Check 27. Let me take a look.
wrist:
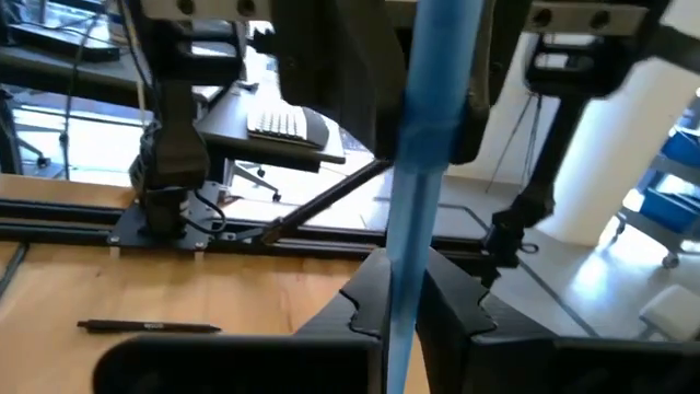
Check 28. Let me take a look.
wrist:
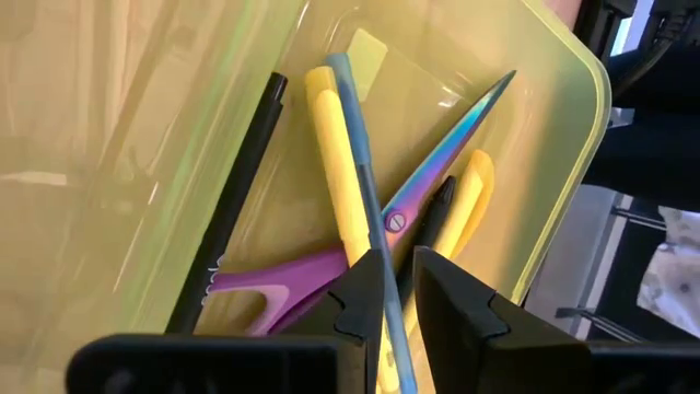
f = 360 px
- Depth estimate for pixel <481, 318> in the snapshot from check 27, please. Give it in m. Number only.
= 0.062
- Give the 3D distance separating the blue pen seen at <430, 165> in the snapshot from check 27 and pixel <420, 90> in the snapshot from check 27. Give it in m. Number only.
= 0.016
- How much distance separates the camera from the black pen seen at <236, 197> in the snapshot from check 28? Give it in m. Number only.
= 0.125
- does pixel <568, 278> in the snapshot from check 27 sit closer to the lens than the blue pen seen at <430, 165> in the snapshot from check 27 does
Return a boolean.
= False
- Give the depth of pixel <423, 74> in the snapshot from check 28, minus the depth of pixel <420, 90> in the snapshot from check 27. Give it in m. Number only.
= 0.085
